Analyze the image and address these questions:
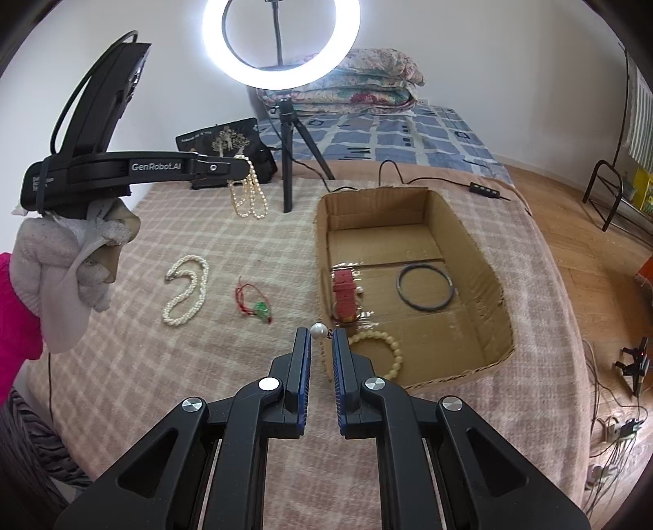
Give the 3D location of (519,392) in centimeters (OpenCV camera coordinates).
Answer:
(20.4, 12.6, 17.5)

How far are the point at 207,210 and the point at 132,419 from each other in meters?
0.400

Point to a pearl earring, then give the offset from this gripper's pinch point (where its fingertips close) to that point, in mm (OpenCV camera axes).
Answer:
[317,330], offset (-3, -7, -10)

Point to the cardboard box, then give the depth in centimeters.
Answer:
[457, 248], 27.1 centimeters

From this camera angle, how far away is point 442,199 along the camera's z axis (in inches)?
11.71

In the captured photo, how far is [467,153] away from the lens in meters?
0.603

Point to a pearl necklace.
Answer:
(249, 192)

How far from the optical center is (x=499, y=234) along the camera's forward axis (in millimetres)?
330

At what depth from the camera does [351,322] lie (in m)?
0.254

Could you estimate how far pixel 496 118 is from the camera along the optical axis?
104.5 cm

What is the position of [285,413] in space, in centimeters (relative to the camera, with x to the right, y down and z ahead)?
(-1.1, 4.4, 6.7)

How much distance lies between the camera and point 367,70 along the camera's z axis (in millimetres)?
757

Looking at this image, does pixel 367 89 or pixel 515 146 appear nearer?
pixel 367 89

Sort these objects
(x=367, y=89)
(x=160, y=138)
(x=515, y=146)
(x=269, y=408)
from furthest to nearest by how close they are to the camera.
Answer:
(x=515, y=146) > (x=367, y=89) > (x=160, y=138) > (x=269, y=408)

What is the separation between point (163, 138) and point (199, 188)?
28.5 cm

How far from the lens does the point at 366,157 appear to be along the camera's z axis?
1.906ft

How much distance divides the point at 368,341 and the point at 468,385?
114mm

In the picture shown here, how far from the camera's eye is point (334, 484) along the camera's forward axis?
0.505ft

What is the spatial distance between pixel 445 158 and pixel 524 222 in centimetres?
31.5

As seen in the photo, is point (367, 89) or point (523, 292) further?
point (367, 89)
